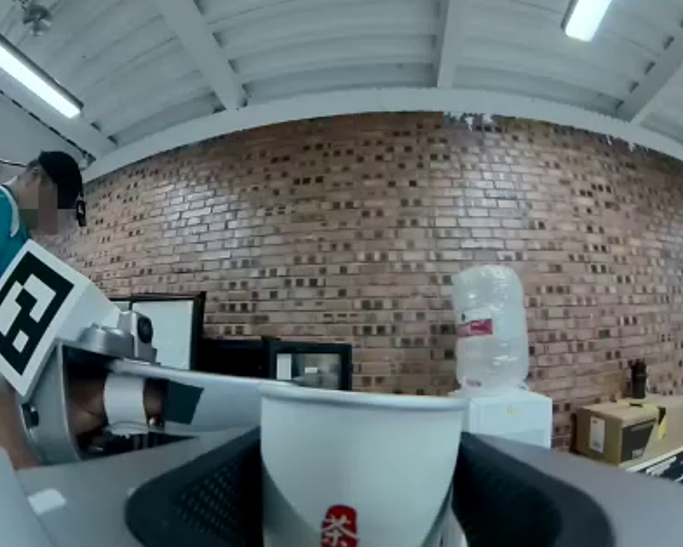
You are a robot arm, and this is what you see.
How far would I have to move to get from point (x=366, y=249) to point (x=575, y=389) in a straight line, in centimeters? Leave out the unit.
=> 128
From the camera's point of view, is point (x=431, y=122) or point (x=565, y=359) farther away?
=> point (x=431, y=122)
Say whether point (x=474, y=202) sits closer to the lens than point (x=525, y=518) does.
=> No
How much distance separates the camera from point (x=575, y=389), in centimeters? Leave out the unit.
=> 94
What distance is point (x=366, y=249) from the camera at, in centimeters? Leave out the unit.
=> 130
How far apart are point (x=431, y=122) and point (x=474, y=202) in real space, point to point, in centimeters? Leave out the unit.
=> 60
